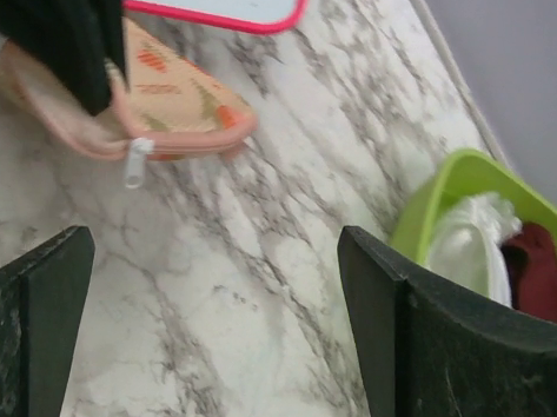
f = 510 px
Query: What's the approach distance from the fingertips to the pink edging seen at [181, 14]? Report lengths in centimetres.
Result: about 20.3 cm
Query: What's the approach distance from the fingertips to the bag seen at [174, 118]? Report lengths in centimetres.
Result: about 8.2 cm
Query: how far sideways is the pink edging seen at [181, 14] from the tool tip
Report lengths in centimetres.
Result: left 2.5 cm
Query: sideways offset the bag seen at [174, 118] vs gripper
Report lengths in centimetres.
Result: left 1.9 cm
